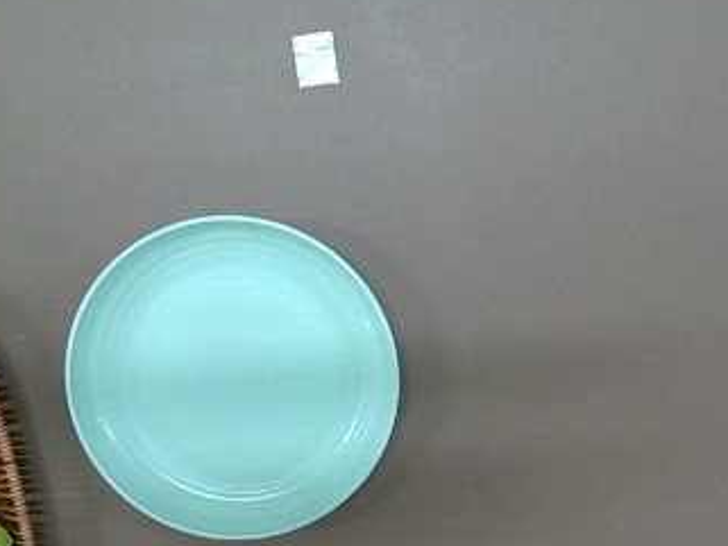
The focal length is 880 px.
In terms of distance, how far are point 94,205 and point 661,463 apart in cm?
38.8

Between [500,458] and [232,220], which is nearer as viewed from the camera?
[232,220]

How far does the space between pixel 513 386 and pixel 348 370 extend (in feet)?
0.34

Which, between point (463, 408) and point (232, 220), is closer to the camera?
point (232, 220)

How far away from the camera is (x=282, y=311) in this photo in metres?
0.54

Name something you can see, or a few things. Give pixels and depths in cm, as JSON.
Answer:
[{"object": "tiny white scrap", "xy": [318, 60], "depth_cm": 52.8}]

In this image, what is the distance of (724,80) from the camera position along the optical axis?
0.53 metres

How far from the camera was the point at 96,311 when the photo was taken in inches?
20.67

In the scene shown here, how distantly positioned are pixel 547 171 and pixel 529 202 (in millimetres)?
22

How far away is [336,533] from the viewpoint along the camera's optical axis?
55.6cm

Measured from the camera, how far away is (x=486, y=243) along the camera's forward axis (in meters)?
0.54

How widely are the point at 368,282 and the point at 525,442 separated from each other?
142 mm

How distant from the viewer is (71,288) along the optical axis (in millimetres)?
541

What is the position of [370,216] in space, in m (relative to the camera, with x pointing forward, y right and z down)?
(0.537, 0.004, -0.034)

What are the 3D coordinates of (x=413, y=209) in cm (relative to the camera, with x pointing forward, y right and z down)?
(53.6, 3.0, -3.8)

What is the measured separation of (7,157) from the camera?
53.4cm

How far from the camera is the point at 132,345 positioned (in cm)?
54.1
